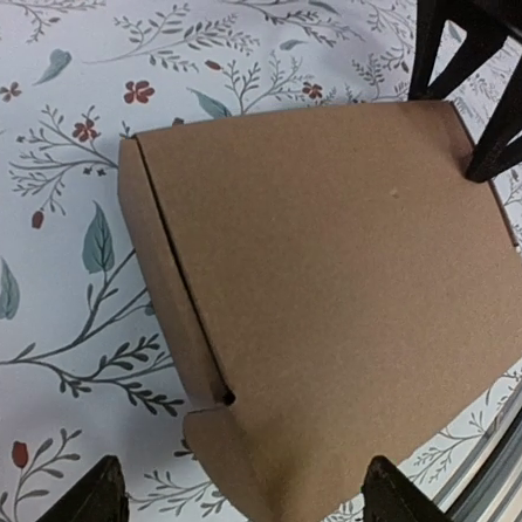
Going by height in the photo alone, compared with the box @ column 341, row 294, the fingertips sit lower.
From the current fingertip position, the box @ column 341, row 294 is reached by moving 33 mm to the right, 24 mm up and 57 mm forward.
